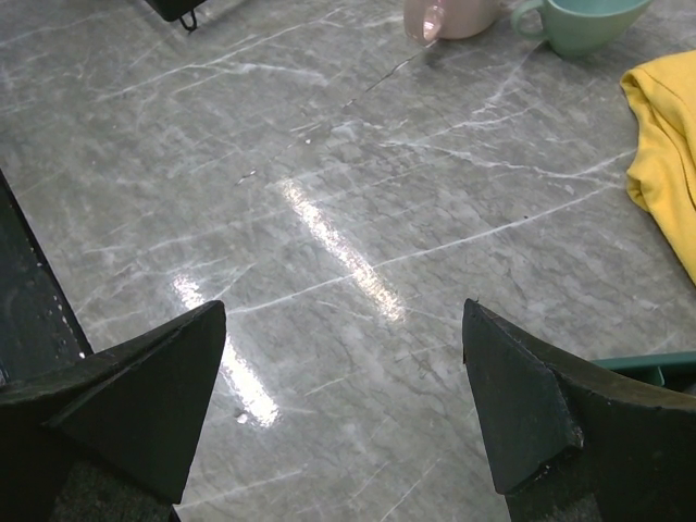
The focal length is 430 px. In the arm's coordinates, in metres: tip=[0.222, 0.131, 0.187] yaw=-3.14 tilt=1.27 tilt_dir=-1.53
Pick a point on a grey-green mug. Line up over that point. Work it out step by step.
Grey-green mug: pixel (579, 26)
Where the gripper would land: (381, 377)
Offset right in the picture ≈ 0.172 m
Offset up in the picture ≈ 0.272 m
Picture right, in the arm's axes = (cos(yaw), sin(yaw)) = (cos(-3.14), sin(-3.14)) = (-1.000, -0.002)
Picture up, in the arm's axes = (-sin(yaw), cos(yaw)) = (0.002, -1.000)
Move = offset right × picture right + offset up × picture up = 0.172 × (-1.000, -0.002) + 0.272 × (0.002, -1.000) = (-0.171, -0.272) m
New position = tip + move = (0.222, 0.131) + (-0.171, -0.272) = (0.051, -0.141) m
Length of the move = √((-0.171)² + (-0.272)²) = 0.321 m
Lined up before moving (within 0.02 m)? 0.321 ≥ 0.02, so no
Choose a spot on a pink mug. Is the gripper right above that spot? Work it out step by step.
Pink mug: pixel (431, 21)
Where the gripper would land: (381, 377)
Offset right in the picture ≈ 0.053 m
Offset up in the picture ≈ 0.303 m
Picture right, in the arm's axes = (cos(yaw), sin(yaw)) = (cos(-3.14), sin(-3.14)) = (-1.000, -0.002)
Picture up, in the arm's axes = (-sin(yaw), cos(yaw)) = (0.002, -1.000)
Move = offset right × picture right + offset up × picture up = 0.053 × (-1.000, -0.002) + 0.303 × (0.002, -1.000) = (-0.052, -0.303) m
New position = tip + move = (0.222, 0.131) + (-0.052, -0.303) = (0.170, -0.172) m
Length of the move = √((-0.052)² + (-0.303)²) = 0.307 m
Lined up (within 0.02 m)? 0.307 ≥ 0.02, so no
